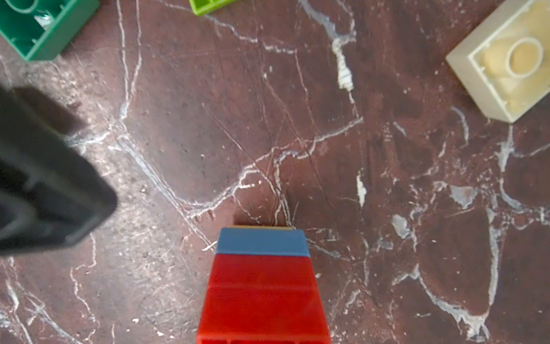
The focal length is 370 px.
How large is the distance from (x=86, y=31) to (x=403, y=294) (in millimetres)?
192

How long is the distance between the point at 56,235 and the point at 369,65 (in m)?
0.143

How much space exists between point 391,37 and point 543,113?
0.256ft

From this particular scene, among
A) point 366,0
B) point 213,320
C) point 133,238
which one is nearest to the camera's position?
point 213,320

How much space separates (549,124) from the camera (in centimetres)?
17.8

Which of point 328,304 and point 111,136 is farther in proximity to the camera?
point 328,304

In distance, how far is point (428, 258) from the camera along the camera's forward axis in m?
0.192

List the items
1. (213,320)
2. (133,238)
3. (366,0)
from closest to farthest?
(213,320)
(366,0)
(133,238)

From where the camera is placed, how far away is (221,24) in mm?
162

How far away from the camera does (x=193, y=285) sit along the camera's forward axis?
0.626ft

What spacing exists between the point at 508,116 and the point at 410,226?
0.203 feet

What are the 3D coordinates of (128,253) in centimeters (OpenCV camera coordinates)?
(-7.6, 4.0, 18.5)

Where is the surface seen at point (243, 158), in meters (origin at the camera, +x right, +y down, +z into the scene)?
(-0.015, -0.005, 0.176)

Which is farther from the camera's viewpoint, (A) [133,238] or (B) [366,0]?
(A) [133,238]

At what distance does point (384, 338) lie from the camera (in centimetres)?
20.3

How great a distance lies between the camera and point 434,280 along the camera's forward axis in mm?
195

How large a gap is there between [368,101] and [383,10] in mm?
34

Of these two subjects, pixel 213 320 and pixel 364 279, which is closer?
pixel 213 320

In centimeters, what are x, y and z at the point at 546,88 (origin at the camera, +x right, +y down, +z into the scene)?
(10.3, -2.9, 15.1)

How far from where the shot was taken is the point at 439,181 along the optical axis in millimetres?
182

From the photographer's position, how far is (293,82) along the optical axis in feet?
0.554

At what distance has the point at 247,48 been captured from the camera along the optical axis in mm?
165

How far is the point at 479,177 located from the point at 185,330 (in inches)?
6.64
